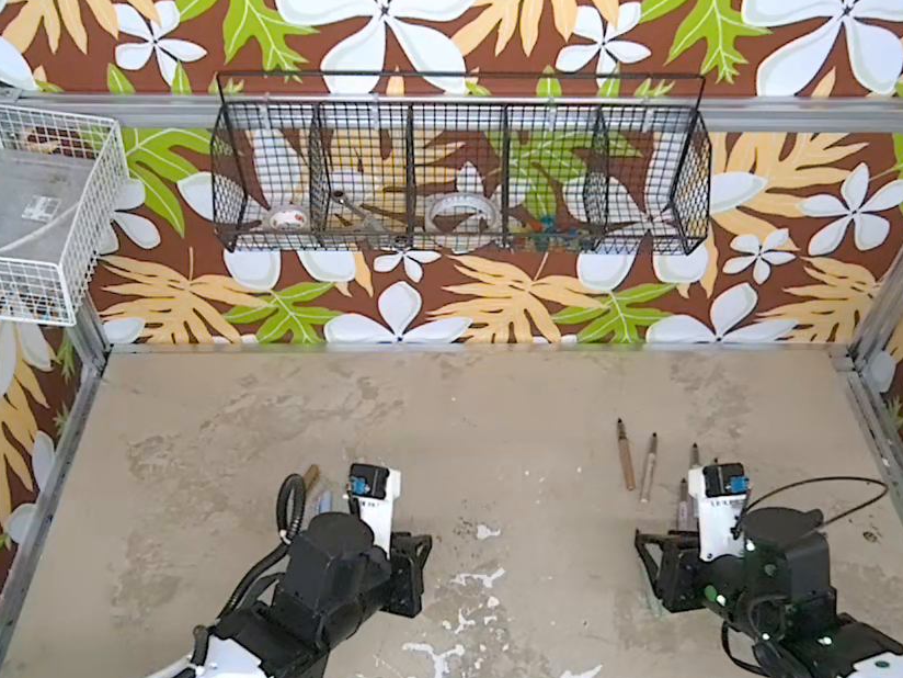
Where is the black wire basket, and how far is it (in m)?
(322, 162), 0.979 m
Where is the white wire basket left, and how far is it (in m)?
(7, 212), 0.869 m
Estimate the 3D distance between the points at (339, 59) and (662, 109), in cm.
37.6
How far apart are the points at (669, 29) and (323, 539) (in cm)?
67.2
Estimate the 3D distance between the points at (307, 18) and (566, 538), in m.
0.68
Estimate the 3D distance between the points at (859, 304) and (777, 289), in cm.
13.4
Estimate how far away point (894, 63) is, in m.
0.92
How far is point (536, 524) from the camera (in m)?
1.04
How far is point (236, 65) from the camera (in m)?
0.92
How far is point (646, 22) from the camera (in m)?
0.88
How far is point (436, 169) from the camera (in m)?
0.99
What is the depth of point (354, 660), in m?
0.91
